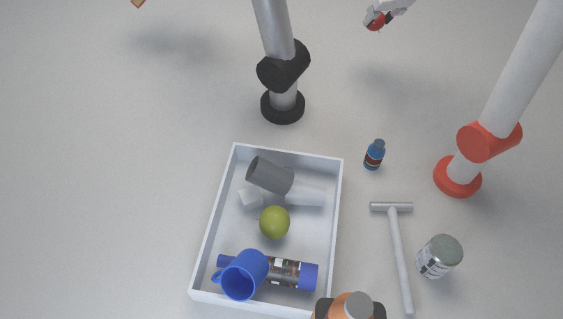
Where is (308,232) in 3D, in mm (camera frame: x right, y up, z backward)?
(68, -185, -943)

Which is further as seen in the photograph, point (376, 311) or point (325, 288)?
point (325, 288)

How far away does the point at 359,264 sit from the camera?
0.902 meters

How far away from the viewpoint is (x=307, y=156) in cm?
98.8

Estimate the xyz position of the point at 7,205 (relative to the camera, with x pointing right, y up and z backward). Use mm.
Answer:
(-715, -121, -976)

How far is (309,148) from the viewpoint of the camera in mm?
1090

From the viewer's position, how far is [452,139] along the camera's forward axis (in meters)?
1.115

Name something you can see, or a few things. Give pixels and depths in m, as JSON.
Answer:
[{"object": "bottle", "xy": [350, 309], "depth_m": 0.398}, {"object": "block", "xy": [250, 198], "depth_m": 0.950}, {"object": "can", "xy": [439, 256], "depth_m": 0.802}]

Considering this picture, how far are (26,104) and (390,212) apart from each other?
114.0 cm

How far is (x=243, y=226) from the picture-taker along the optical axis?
0.949 m

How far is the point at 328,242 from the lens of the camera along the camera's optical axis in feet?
3.049

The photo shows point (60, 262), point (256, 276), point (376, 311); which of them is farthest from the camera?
point (60, 262)

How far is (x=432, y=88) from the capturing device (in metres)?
1.231

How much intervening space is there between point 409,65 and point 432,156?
38.1 cm

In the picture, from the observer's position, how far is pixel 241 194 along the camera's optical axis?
0.955m

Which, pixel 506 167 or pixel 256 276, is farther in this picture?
pixel 506 167

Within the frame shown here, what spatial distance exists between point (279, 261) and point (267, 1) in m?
0.593

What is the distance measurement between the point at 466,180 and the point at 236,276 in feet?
2.085
